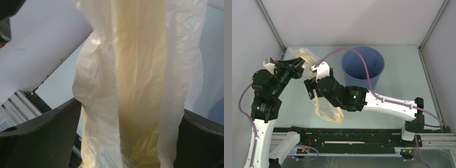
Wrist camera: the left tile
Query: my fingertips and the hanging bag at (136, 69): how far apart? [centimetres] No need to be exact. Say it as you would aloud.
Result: six centimetres
